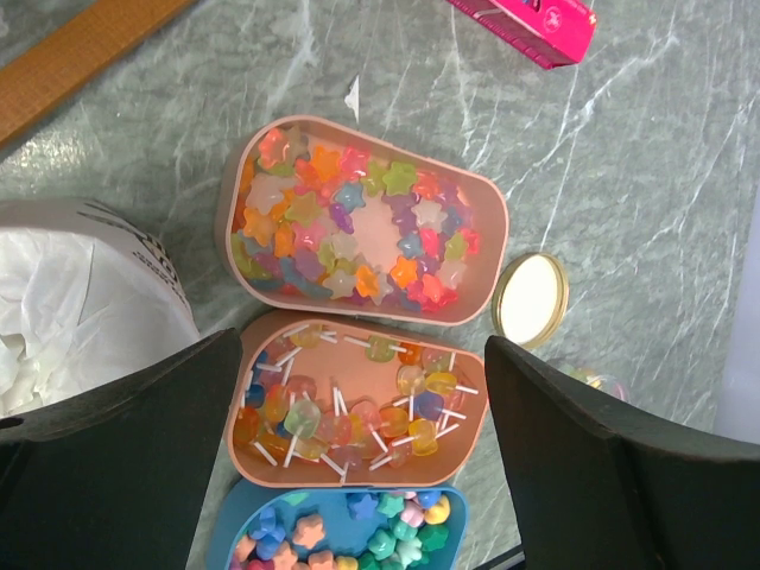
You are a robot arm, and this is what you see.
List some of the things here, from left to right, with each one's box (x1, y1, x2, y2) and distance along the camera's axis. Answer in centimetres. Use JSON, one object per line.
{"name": "brown wooden strip", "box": [0, 0, 197, 147], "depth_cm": 19.4}
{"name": "white plastic bag", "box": [0, 200, 200, 417], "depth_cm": 14.3}
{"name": "blue plastic container", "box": [207, 480, 469, 570], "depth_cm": 35.1}
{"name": "orange plastic container", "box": [215, 115, 508, 325], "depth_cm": 32.6}
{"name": "orange plastic container", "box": [224, 311, 488, 487], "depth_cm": 32.9}
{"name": "opaque star bead", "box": [243, 208, 276, 246], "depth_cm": 24.9}
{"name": "opaque star bead", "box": [285, 192, 322, 227], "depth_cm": 26.8}
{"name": "opaque star bead", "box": [293, 514, 325, 550], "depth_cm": 31.5}
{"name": "opaque star bead", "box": [311, 146, 341, 182], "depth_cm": 27.3}
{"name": "opaque star bead", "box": [322, 270, 356, 299], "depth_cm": 28.8}
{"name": "opaque star bead", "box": [334, 183, 366, 214], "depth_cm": 28.9}
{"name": "opaque star bead", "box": [340, 147, 369, 182], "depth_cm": 28.5}
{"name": "opaque star bead", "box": [355, 265, 379, 297], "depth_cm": 29.9}
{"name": "opaque star bead", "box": [361, 160, 388, 197], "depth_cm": 29.7}
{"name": "opaque star bead", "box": [382, 162, 418, 196], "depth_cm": 30.2}
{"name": "opaque star bead", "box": [391, 255, 417, 289], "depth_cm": 32.2}
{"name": "opaque star bead", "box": [398, 233, 423, 259], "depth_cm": 32.1}
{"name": "opaque star bead", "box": [412, 200, 448, 233], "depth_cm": 31.7}
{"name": "pink box", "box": [448, 0, 596, 69], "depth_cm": 32.4}
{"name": "round gold lid", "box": [492, 253, 569, 349], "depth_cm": 41.4}

